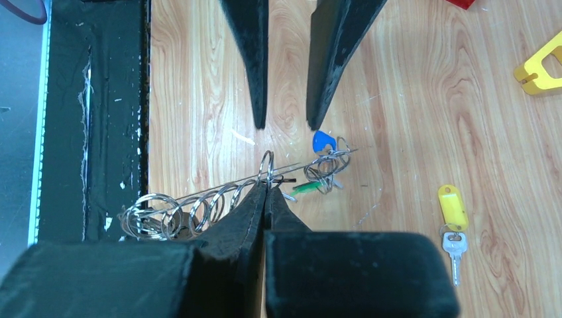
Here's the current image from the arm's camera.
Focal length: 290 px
Looking at the yellow-tagged key at (455, 216), how wide is it? A rough figure will do.
23 millimetres
Tell me the actual length of the yellow-tagged key at (455, 216). A rough figure will do.
48 millimetres
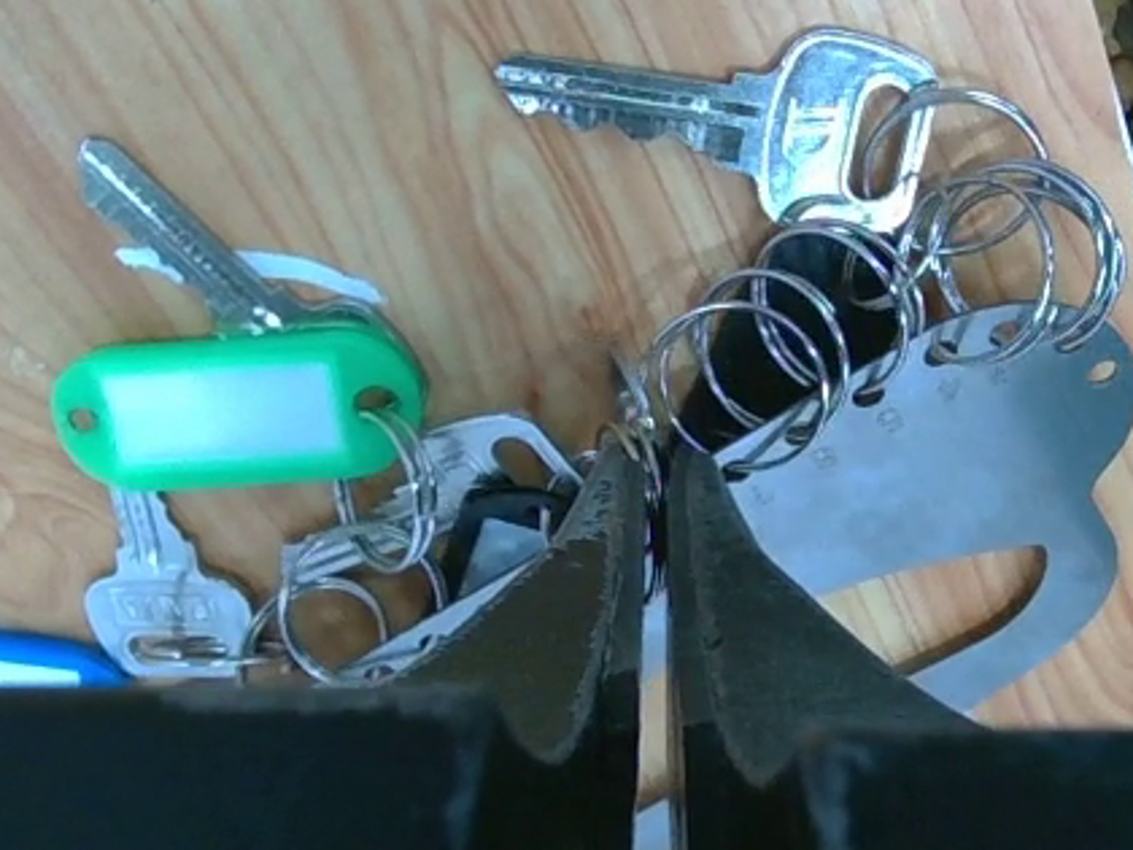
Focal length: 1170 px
Tell me the actual length of the green-tagged key at (184, 414). A rough figure will do.
50 millimetres
